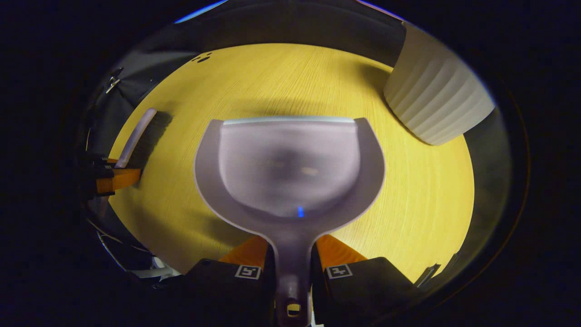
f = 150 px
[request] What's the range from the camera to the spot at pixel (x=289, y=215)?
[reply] 14.4 cm.
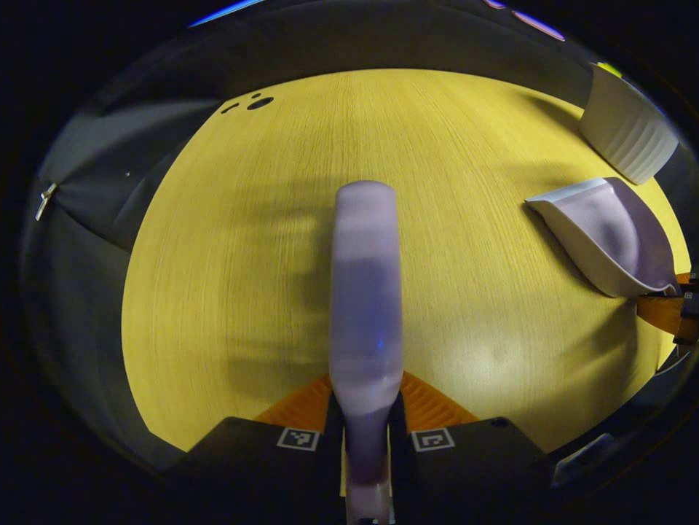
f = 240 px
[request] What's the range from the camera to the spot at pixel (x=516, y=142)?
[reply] 19.5 cm.
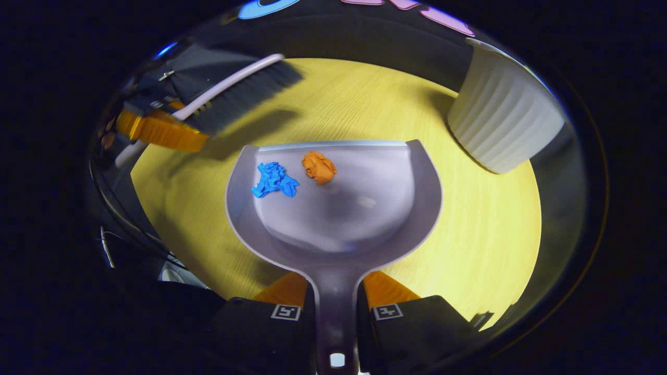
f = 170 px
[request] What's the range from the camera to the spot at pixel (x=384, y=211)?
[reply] 15.1 cm.
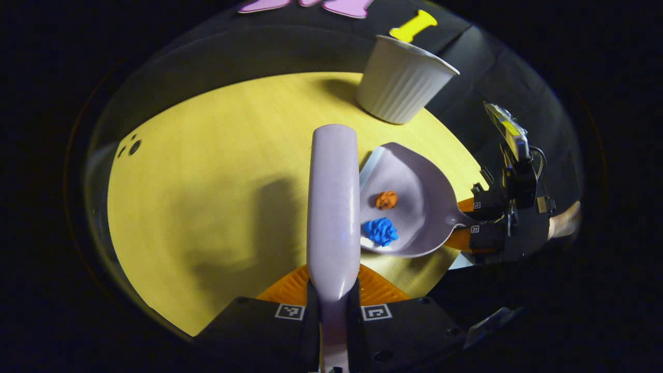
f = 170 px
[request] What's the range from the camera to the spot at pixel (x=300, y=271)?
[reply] 11.7 cm.
